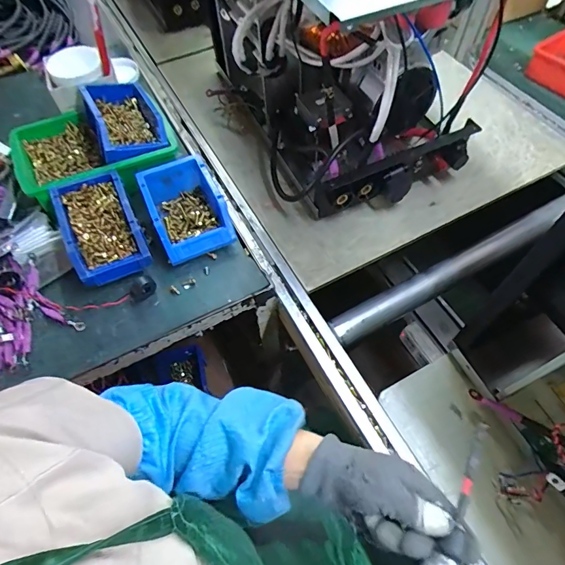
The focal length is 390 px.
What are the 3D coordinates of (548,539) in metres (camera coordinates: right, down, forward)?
(0.291, 0.281, 0.428)

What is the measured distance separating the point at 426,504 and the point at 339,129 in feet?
1.816

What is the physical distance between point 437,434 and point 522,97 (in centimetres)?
75.8

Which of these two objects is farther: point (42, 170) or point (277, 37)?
point (42, 170)

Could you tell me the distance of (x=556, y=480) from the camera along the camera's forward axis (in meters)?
0.423

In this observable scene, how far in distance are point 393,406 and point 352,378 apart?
64 mm

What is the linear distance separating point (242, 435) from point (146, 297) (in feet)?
0.945

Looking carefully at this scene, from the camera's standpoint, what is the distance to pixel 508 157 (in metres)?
0.746

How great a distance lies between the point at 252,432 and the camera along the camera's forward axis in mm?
379

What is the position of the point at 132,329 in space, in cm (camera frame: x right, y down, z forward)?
(-21.5, 6.8, 56.1)

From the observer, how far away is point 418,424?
1.665 feet

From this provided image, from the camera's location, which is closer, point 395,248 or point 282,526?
point 282,526

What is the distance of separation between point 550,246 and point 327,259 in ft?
1.125

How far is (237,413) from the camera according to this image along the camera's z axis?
394 millimetres

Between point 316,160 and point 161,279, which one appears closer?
point 161,279

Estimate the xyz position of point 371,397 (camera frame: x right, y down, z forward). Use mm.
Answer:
(119, 155, 528)

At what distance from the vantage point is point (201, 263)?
2.007 ft

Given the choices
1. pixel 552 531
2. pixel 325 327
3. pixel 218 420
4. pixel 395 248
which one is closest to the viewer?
pixel 218 420

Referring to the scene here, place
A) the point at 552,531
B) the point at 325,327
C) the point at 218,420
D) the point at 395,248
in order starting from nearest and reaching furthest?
1. the point at 218,420
2. the point at 552,531
3. the point at 325,327
4. the point at 395,248

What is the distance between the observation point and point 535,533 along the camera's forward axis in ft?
1.421

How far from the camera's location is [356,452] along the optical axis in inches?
14.41

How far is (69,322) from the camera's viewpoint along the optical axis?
1.835ft
